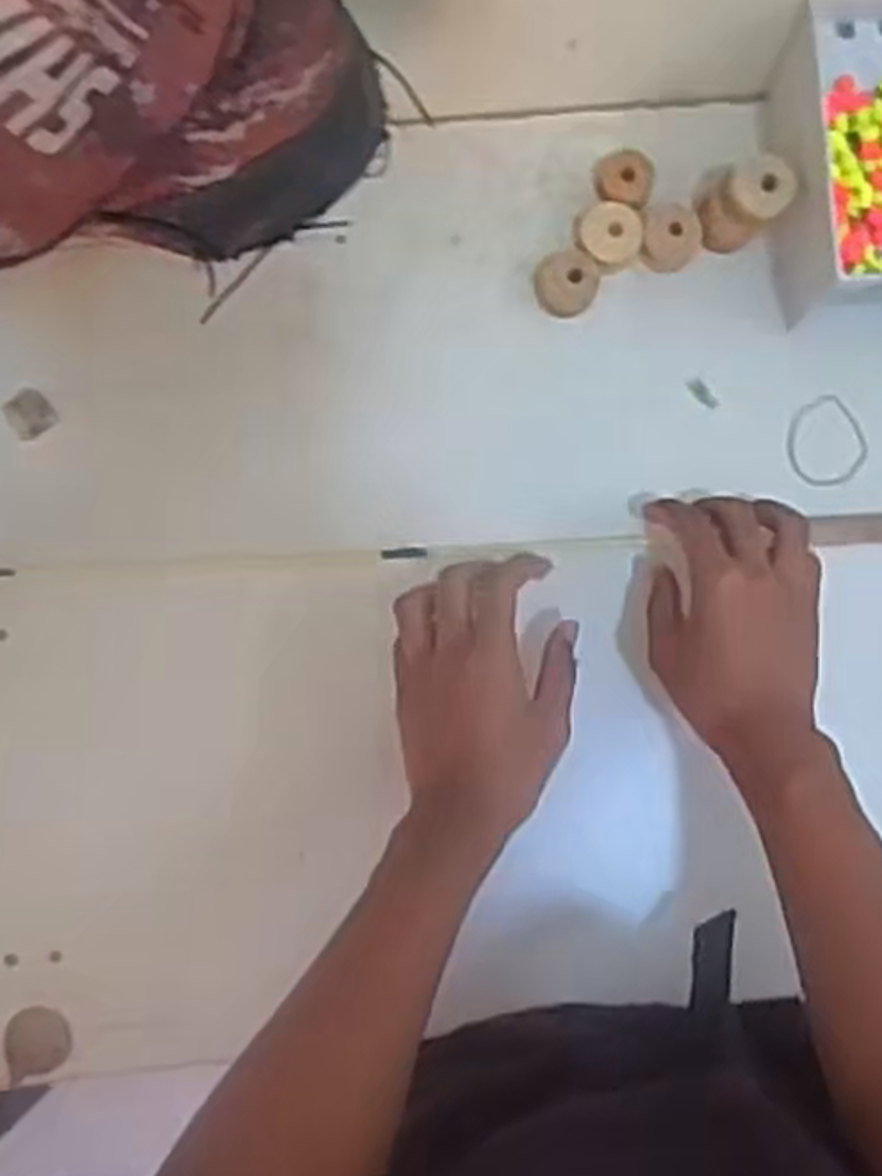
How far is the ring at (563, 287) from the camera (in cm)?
70.6
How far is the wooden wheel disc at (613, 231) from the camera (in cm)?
70.6
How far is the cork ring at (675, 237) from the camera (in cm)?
71.0
